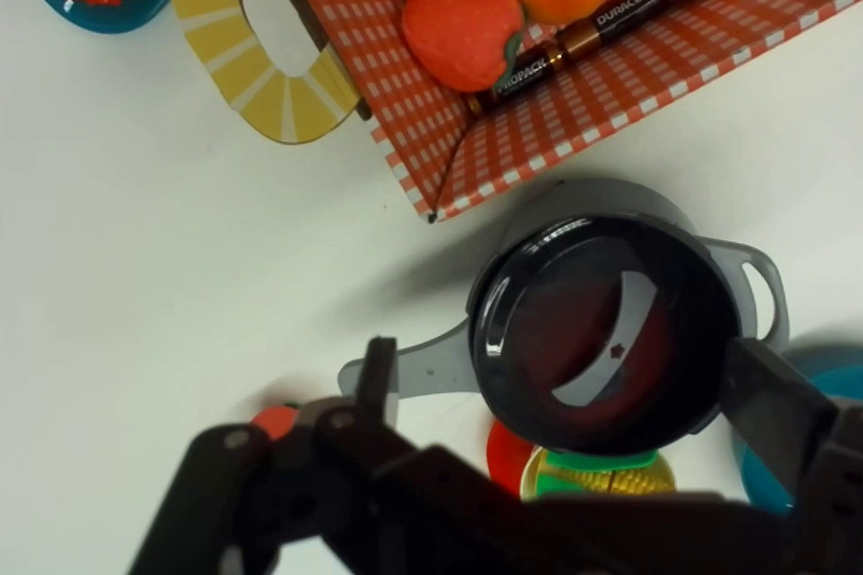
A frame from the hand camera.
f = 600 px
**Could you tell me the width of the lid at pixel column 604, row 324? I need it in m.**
0.107 m

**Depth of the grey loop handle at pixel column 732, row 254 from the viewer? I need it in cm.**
23.5 cm

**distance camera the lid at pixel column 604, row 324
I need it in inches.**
10.1 in

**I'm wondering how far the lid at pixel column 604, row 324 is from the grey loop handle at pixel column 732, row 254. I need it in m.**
0.056 m

